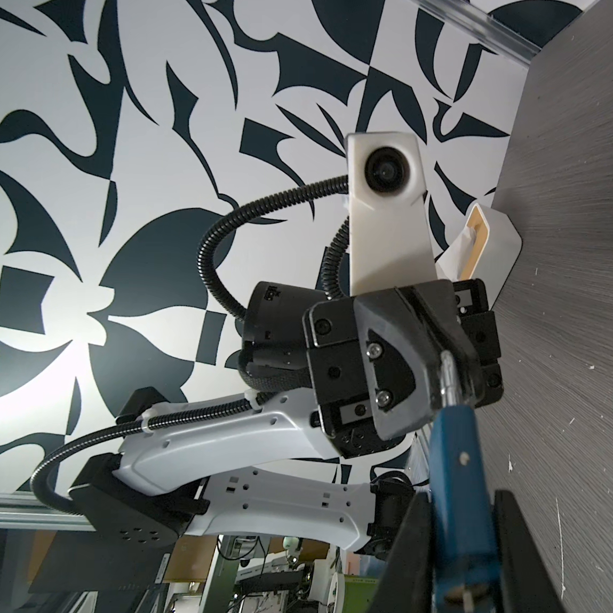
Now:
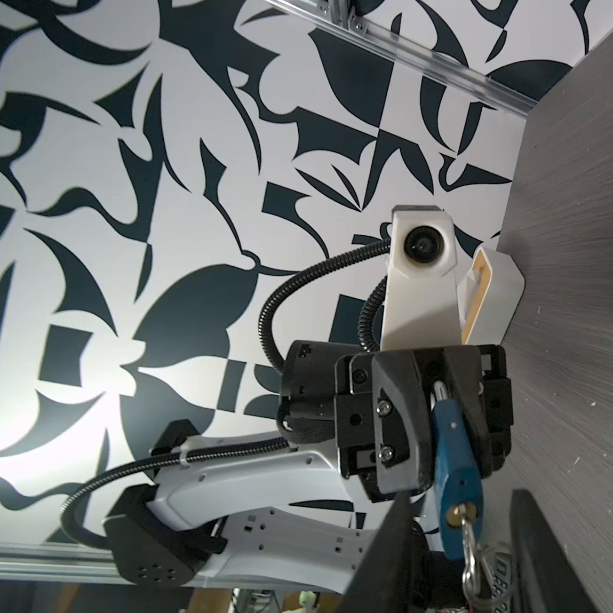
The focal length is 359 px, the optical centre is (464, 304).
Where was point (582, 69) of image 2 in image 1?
[595, 13]
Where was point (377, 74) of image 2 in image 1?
[369, 2]
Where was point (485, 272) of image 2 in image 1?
[481, 230]
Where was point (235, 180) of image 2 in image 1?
[208, 114]
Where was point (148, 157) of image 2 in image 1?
[106, 79]
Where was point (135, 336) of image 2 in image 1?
[102, 282]
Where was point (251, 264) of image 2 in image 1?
[228, 209]
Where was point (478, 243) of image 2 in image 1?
[471, 199]
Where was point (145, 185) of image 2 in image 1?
[104, 113]
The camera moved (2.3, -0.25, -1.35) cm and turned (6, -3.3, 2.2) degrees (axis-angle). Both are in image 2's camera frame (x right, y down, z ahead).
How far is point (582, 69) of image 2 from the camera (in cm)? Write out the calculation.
In image 1: (595, 13)
Lens distortion: small, but non-square pixels can throw off triangulation
Estimated depth ≈ 55.8 cm
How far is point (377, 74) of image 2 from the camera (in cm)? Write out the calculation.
In image 1: (369, 2)
Lens distortion: small, but non-square pixels can throw off triangulation
Estimated depth ≈ 73.2 cm
